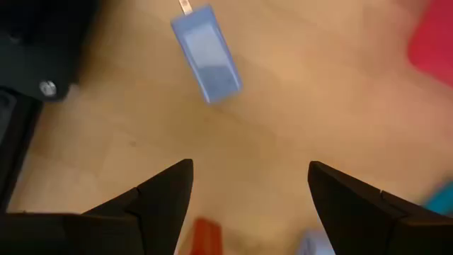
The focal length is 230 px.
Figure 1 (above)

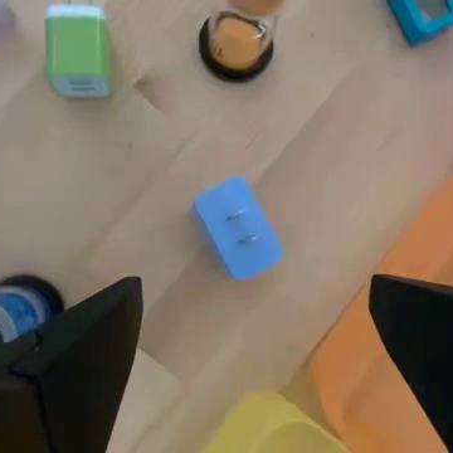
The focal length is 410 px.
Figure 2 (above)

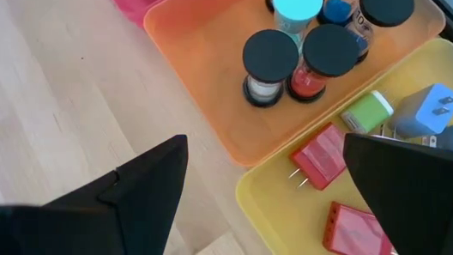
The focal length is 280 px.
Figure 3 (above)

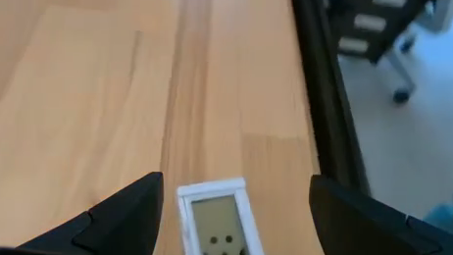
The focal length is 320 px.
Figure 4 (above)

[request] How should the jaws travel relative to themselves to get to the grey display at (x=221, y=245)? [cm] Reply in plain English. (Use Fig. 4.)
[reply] To get to the grey display at (x=221, y=245): 0.3 cm left, 4.3 cm down and 2.1 cm forward.
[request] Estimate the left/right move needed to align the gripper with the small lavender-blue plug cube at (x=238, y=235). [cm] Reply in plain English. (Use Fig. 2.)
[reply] Looks like 0.3 cm left.
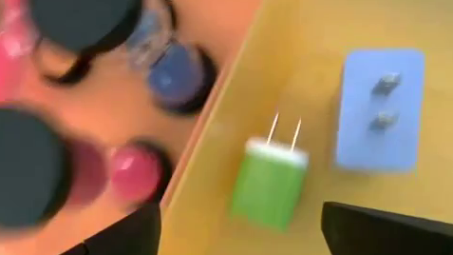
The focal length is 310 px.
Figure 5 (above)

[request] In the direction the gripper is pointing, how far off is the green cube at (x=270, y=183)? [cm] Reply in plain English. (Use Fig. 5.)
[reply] It's 3.9 cm.
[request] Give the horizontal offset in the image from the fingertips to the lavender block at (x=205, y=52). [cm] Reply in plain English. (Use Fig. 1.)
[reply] For the lavender block at (x=205, y=52): 2.4 cm left.
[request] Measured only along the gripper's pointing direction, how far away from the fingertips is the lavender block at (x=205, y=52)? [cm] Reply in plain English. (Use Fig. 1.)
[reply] 4.9 cm forward.
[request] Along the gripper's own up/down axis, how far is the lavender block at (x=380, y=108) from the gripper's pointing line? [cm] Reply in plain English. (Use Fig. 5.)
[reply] That's 3.5 cm up, gripper frame.
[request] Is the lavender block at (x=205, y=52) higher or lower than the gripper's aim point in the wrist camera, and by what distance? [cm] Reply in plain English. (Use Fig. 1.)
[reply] Should be 5.2 cm up.
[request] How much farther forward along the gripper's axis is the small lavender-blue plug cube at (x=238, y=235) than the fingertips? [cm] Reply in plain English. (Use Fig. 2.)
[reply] The small lavender-blue plug cube at (x=238, y=235) is 8.7 cm ahead.
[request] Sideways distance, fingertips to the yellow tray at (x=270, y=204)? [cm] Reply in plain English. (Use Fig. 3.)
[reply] Probably 1.8 cm right.
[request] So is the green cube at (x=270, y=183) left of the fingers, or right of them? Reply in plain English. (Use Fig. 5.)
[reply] Looks like right.
